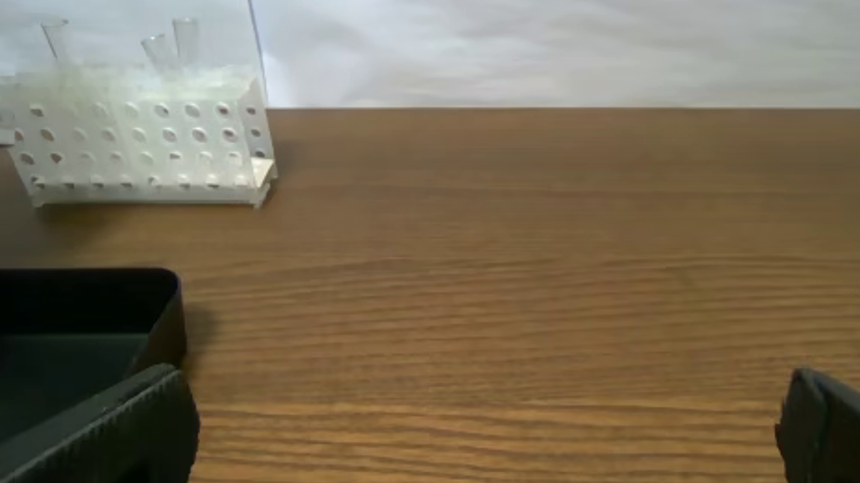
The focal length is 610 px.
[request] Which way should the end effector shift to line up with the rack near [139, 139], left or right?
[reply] Left.
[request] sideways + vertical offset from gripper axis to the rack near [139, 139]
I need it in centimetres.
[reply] Left: 26.2 centimeters / down: 8.6 centimeters.
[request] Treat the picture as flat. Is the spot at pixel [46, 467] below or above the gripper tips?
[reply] Below.
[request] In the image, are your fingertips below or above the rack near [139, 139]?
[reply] Below.
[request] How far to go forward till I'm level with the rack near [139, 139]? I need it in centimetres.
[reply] 34.1 centimeters.
